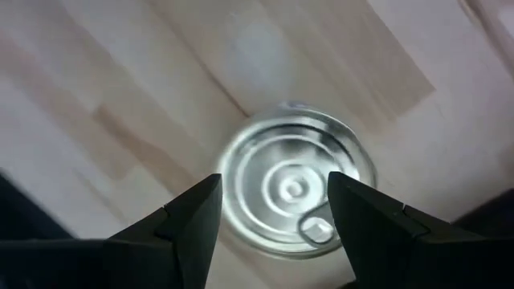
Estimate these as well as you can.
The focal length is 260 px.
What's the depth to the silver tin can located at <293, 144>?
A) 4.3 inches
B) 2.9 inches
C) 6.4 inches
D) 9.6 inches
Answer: C
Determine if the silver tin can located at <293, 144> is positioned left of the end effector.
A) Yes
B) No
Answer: B
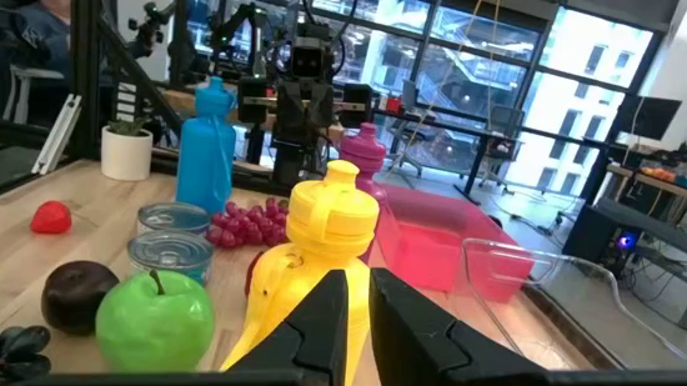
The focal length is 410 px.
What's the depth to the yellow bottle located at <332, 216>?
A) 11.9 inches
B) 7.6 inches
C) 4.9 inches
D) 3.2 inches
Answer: B
